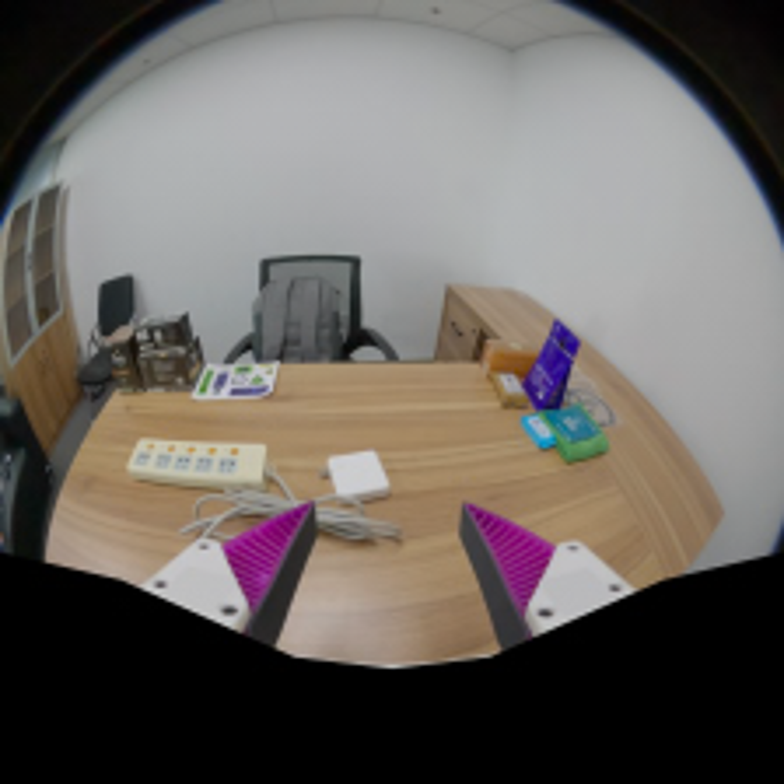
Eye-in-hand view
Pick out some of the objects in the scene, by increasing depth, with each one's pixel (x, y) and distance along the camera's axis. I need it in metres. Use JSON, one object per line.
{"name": "white power strip", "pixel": [201, 579], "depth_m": 0.066}
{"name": "white power strip", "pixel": [575, 582], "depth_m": 0.067}
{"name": "gray cable", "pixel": [246, 502], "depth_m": 0.348}
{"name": "white power strip", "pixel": [155, 460], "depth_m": 0.375}
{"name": "white square box", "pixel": [358, 474], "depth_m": 0.439}
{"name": "small brown box", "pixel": [166, 330], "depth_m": 0.493}
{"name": "small brown box", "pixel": [166, 369], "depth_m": 0.531}
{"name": "green packet", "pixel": [579, 439], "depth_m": 0.538}
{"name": "blue packet", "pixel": [533, 425], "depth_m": 0.574}
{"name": "blue packet", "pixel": [544, 383], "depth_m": 0.633}
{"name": "small brown box", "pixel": [509, 390], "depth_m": 0.648}
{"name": "orange box", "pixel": [498, 355], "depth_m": 0.716}
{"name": "gray backpack", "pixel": [295, 320], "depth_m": 1.019}
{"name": "black office chair", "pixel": [341, 271], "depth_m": 1.145}
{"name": "wooden cabinet", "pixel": [463, 334], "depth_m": 1.254}

